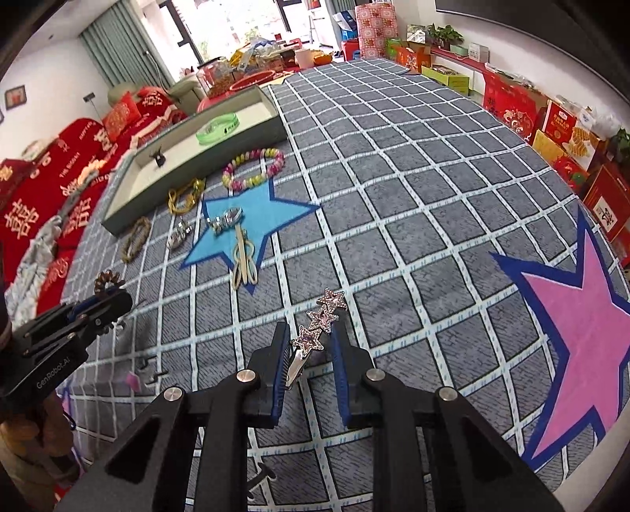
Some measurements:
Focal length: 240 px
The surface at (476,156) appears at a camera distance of 18.1 centimetres.
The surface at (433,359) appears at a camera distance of 11.6 centimetres.
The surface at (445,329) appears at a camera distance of 12.2 centimetres.
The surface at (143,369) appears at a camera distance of 15.9 centimetres.
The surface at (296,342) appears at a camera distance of 12.4 centimetres.
